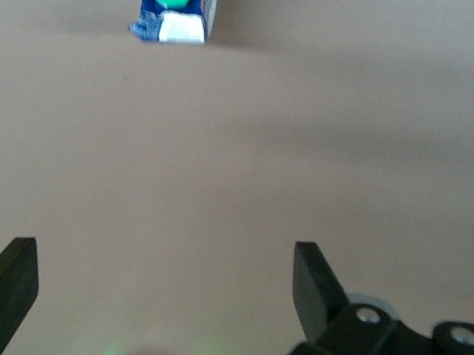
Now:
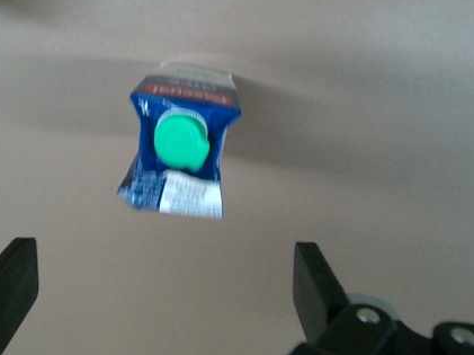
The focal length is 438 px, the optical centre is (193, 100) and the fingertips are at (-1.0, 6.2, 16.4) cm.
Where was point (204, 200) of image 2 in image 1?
[190, 29]
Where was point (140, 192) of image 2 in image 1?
[144, 28]
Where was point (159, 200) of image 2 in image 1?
[158, 33]
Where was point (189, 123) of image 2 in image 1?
out of view
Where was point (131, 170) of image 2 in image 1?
[137, 15]
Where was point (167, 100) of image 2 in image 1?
out of view
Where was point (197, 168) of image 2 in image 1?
[184, 5]
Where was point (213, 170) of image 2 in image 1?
[196, 7]
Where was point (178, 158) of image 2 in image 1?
out of view
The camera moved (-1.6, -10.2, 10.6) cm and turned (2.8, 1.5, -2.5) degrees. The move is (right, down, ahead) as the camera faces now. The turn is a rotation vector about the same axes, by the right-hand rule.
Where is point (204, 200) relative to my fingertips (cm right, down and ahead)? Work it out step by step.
Match in image 1: (190, 29)
Lens distortion: small
With the camera's turn undone = (190, 29) rotated by (-2.8, -1.5, 2.5) degrees = (181, 50)
Parallax in y = 50 - 200 = -150 px
Pixels from centre = 50 - 100 = -50 px
Depth = (focal length * move down - pixels from centre * move ahead) / parallax = (438 * (-10.2) - (-50) * 10.6) / (-150) = (-4467.6 - (-530)) / (-150) = -3937.6 / (-150) = 26.3 cm
Right of the camera = (x - centre x) * depth / focal length = (204 - 193) * 26.3 / 438 = 0.7 cm
Down from the camera = (y - centre y) * depth / focal length = (200 - 100) * 26.3 / 438 = 6.0 cm
Offset = (right, down, depth) - fingertips = (0.7, 6.0, 26.3) - (-1.0, 6.2, 16.4) = (1.7, -0.2, 9.9) cm
Between the fingers? no
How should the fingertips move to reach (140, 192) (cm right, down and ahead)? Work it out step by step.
Match in image 1: (144, 28)
Lens distortion: small
With the camera's turn undone = (144, 28) rotated by (-2.8, -1.5, 2.5) degrees = (135, 47)
Parallax in y = 47 - 192 = -145 px
Pixels from centre = 47 - 100 = -53 px
Depth = (focal length * move down - pixels from centre * move ahead) / parallax = (438 * (-10.2) - (-53) * 10.6) / (-145) = (-4467.6 - (-561.8)) / (-145) = -3905.8 / (-145) = 26.9 cm
Right of the camera = (x - centre x) * depth / focal length = (140 - 193) * 26.9 / 438 = -3.3 cm
Down from the camera = (y - centre y) * depth / focal length = (192 - 100) * 26.9 / 438 = 5.7 cm
Offset = (right, down, depth) - fingertips = (-3.3, 5.7, 26.9) - (-1.0, 6.2, 16.4) = (-2.3, -0.5, 10.5) cm
Between the fingers? no
